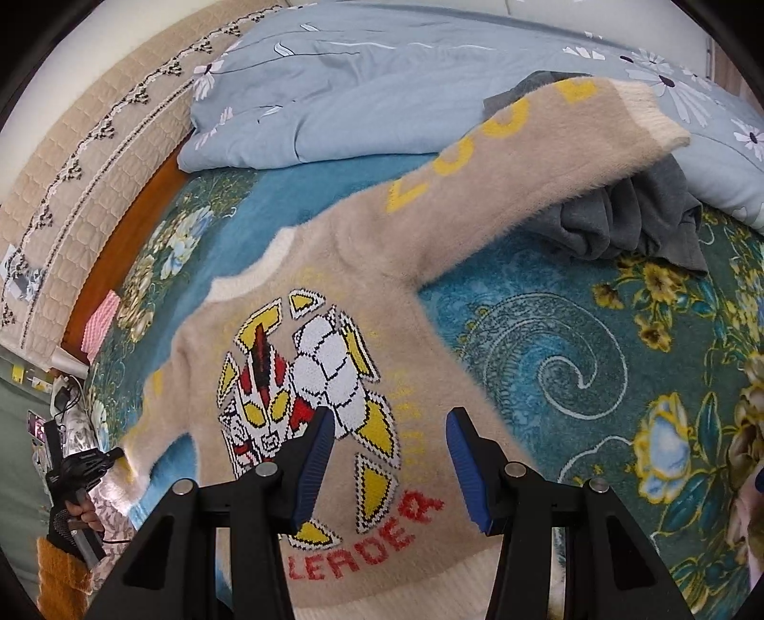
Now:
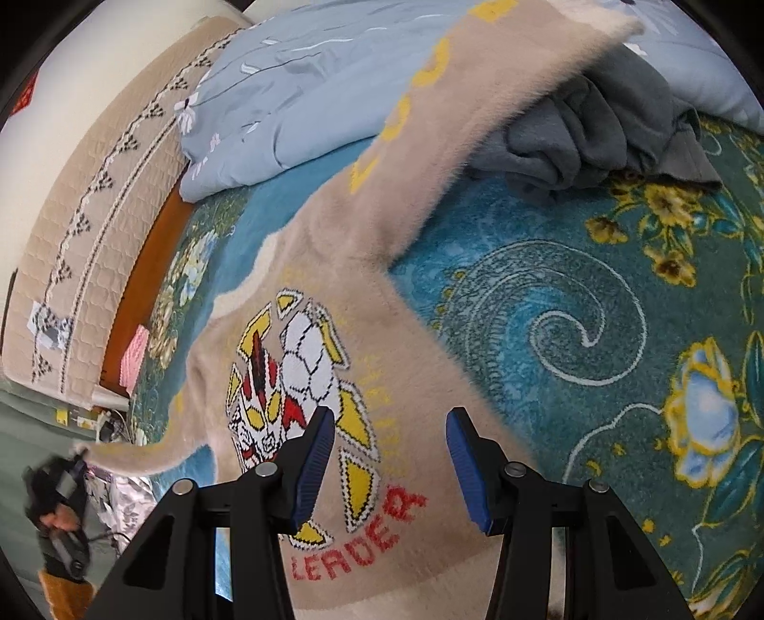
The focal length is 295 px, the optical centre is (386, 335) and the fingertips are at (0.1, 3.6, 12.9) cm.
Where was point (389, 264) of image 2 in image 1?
[418, 288]
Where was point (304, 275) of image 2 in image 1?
[328, 280]
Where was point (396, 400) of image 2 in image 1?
[426, 416]
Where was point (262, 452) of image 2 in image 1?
[262, 450]
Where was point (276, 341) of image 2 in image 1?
[287, 340]
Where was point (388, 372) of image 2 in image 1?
[420, 390]
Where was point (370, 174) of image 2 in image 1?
[415, 200]
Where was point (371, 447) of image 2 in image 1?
[393, 455]
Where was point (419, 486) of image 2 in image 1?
[437, 492]
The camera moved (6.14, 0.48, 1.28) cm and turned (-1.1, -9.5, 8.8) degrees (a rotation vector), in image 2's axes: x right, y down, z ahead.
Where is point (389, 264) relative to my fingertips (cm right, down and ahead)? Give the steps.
Match in image 1: (418, 288)
Lens distortion: small
Without the rotation = (418, 288) rotated by (1.1, 9.5, -8.8) degrees = (460, 272)
Parallax in x = 460 - 389 = 71 px
Pixels from centre = 460 - 386 = 74 px
Depth = (focal length * move right - pixels from centre * move ahead) / parallax = (295 * 6.14 - 74 * 1.28) / 71 = (1811.3 - 94.72) / 71 = 1716.58 / 71 = 24.2 cm
Right of the camera ≈ 0.2 cm
Down from the camera ≈ -6.0 cm
Offset = (right, down, depth) - fingertips = (0.2, -6.0, 24.2) - (0.1, 3.6, 12.9) = (0.1, -9.6, 11.3) cm
Between the fingers? no
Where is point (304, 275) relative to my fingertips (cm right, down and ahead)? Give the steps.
Match in image 1: (328, 280)
Lens distortion: small
Without the rotation = (328, 280) rotated by (1.1, 9.5, -8.8) degrees = (369, 281)
Parallax in x = 369 - 304 = 65 px
Pixels from centre = 369 - 386 = -17 px
Depth = (focal length * move right - pixels from centre * move ahead) / parallax = (295 * 6.14 - (-17) * 1.28) / 65 = (1811.3 - (-21.76)) / 65 = 1833.06 / 65 = 28.2 cm
Right of the camera ≈ -8.2 cm
Down from the camera ≈ -6.0 cm
Offset = (right, down, depth) - fingertips = (-8.2, -6.0, 28.2) - (0.1, 3.6, 12.9) = (-8.3, -9.6, 15.3) cm
Between the fingers? no
